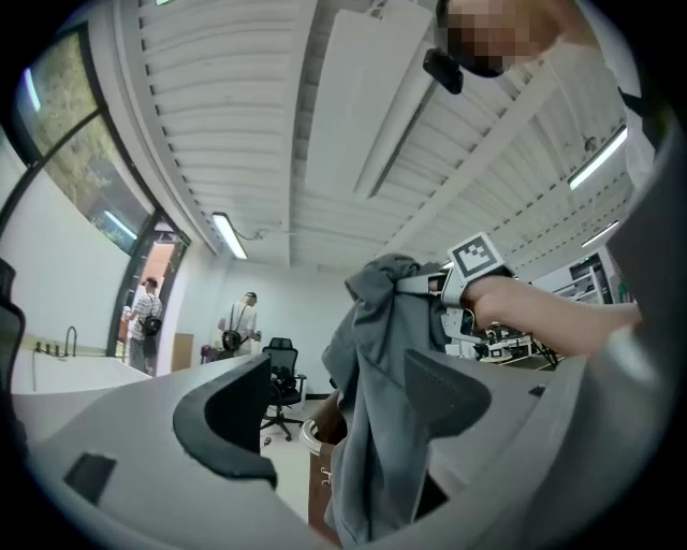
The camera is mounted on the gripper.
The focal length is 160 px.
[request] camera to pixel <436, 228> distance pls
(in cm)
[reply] 245.5
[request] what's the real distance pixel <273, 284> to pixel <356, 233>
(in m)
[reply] 2.076
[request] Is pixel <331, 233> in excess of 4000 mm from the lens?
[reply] No.
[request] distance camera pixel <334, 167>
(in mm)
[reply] 1282
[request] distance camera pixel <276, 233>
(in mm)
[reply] 2576
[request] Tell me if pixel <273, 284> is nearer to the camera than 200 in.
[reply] Yes.
